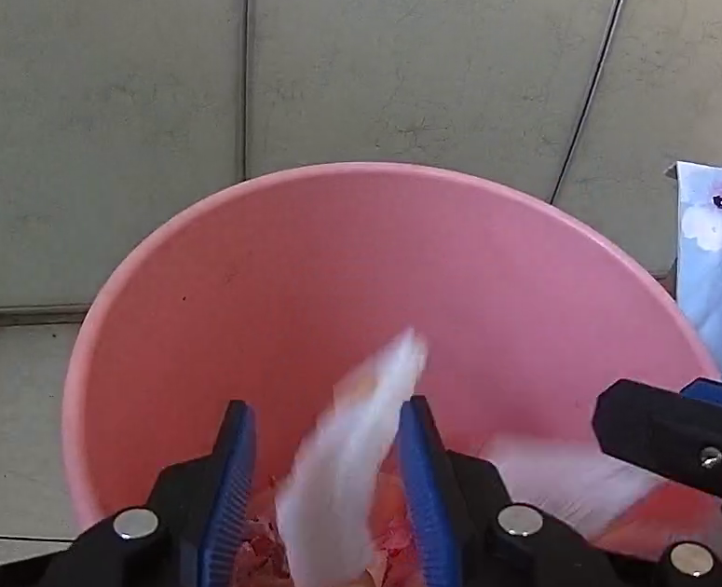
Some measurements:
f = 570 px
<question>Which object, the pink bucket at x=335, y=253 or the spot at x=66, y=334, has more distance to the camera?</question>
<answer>spot at x=66, y=334</answer>
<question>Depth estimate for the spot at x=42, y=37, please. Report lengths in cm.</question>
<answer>43.2</answer>
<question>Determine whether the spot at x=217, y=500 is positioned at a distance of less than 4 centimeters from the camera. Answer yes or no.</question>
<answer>no</answer>
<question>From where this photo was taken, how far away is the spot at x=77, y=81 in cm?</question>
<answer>47.5</answer>
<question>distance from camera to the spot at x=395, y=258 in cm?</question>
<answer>26.8</answer>
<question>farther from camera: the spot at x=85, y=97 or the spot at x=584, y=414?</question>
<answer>spot at x=85, y=97</answer>
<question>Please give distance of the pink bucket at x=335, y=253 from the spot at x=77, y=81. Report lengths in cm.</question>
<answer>38.2</answer>
